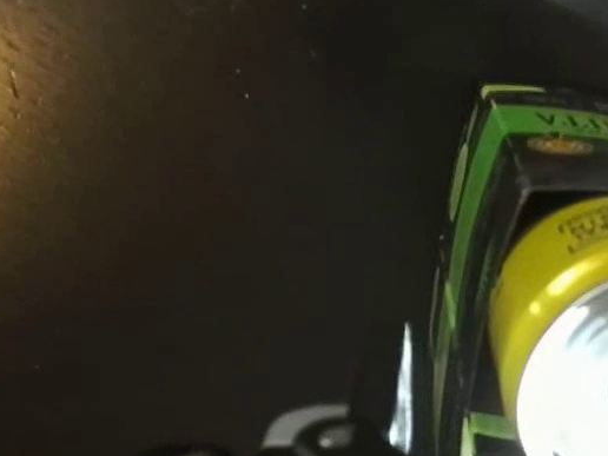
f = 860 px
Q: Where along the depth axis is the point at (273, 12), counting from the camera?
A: ~27.8 centimetres
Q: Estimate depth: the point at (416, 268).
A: ~30.6 centimetres
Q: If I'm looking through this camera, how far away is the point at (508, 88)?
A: ~26.3 centimetres
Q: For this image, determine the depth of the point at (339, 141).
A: ~29.1 centimetres
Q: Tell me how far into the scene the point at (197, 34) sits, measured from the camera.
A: ~28.3 centimetres
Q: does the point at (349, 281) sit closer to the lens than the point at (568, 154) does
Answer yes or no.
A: No
